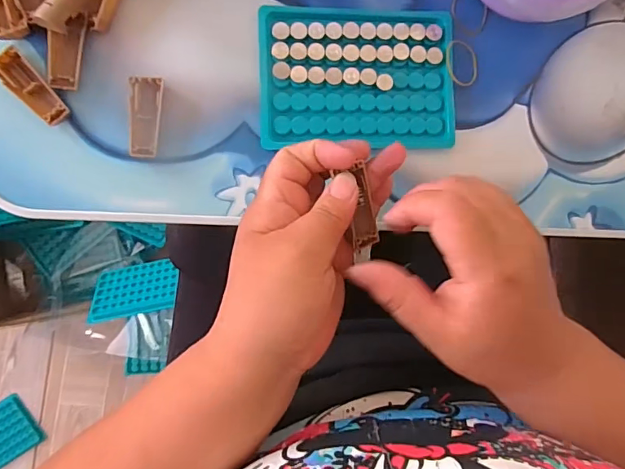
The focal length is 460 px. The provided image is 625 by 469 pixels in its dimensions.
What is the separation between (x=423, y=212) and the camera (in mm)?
219

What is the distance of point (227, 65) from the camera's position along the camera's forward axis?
12.15 inches

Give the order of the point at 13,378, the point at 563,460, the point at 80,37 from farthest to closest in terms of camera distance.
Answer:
the point at 13,378, the point at 80,37, the point at 563,460

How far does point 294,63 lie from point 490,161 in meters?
0.15

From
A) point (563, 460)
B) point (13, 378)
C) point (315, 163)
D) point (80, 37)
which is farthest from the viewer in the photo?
point (13, 378)

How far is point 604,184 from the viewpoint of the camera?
1.056 ft

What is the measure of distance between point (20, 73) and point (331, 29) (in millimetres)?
196

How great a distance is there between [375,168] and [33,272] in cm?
71.3

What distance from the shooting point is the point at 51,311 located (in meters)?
0.74

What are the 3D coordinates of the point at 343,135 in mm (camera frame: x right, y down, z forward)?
(22, -68, 309)

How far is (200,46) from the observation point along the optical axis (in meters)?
0.31

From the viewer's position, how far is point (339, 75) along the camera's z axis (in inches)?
11.85

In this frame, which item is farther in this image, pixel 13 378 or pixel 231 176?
pixel 13 378

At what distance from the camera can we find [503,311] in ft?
0.70

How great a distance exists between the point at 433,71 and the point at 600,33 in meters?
0.14

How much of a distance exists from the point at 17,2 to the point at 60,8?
0.092 feet

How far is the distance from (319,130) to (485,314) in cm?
16.3

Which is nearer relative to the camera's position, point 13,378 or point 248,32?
point 248,32

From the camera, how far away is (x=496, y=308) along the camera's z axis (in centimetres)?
21.2

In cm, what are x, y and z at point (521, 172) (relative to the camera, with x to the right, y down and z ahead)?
(15.2, -4.5, 32.0)

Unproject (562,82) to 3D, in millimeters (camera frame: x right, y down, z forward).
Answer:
(185, -112, 318)

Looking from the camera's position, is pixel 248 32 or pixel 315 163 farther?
pixel 248 32

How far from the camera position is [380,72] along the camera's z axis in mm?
308
